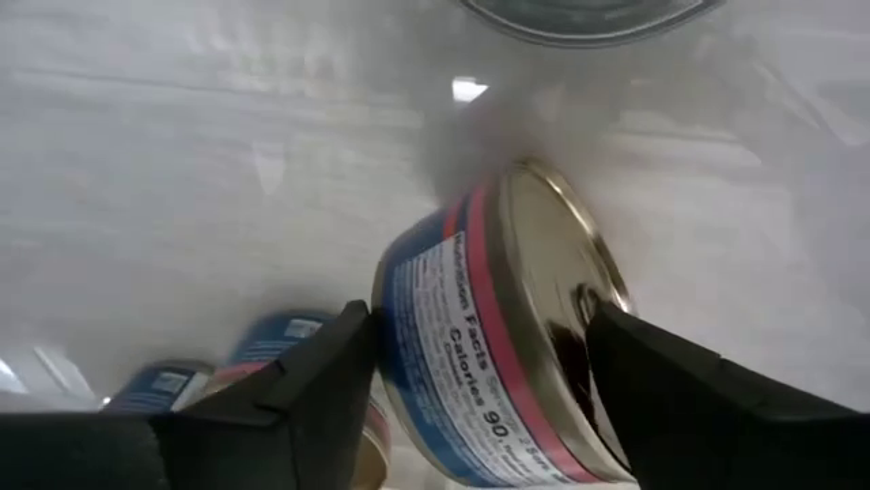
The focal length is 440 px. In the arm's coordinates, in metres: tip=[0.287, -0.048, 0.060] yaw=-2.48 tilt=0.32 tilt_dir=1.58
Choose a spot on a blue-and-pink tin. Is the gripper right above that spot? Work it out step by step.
Blue-and-pink tin: at (475, 368)
Where the gripper would land: (480, 326)
Gap right in the image ≈ 0.001 m
Gap up in the image ≈ 0.008 m, ignoring height (the point only appears below the landing spot because of the viewpoint)
Image right, in the arm's axes = (cos(yaw), sin(yaw)) = (cos(-2.48), sin(-2.48)) = (-0.789, -0.614)
Image up, in the arm's axes = (-sin(yaw), cos(yaw)) = (0.614, -0.789)
Move = gap right * image right + gap up * image up = 0.001 * (-0.789, -0.614) + 0.008 * (0.614, -0.789) = (0.004, -0.007) m
Target = tip + move = (0.287, -0.048) + (0.004, -0.007) = (0.291, -0.055) m
Distance to move = sqrt(0.004^2 + (-0.007)^2) = 0.008 m
Lined up (within 0.02 m)? 0.008 < 0.02, so yes
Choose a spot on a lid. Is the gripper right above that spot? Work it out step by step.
Lid: at (545, 272)
Where the gripper would land: (480, 326)
Gap right in the image ≈ 0.014 m
Gap up in the image ≈ 0.016 m
Image right, in the arm's axes = (cos(yaw), sin(yaw)) = (cos(-2.48), sin(-2.48)) = (-0.789, -0.614)
Image up, in the arm's axes = (-sin(yaw), cos(yaw)) = (0.614, -0.789)
Move = gap right * image right + gap up * image up = 0.014 * (-0.789, -0.614) + 0.016 * (0.614, -0.789) = (-0.001, -0.021) m
Target = tip + move = (0.287, -0.048) + (-0.001, -0.021) = (0.286, -0.069) m
Distance to move = sqrt((-0.001)^2 + (-0.021)^2) = 0.021 m
Lined up (within 0.02 m)? 0.021 >= 0.02, so no
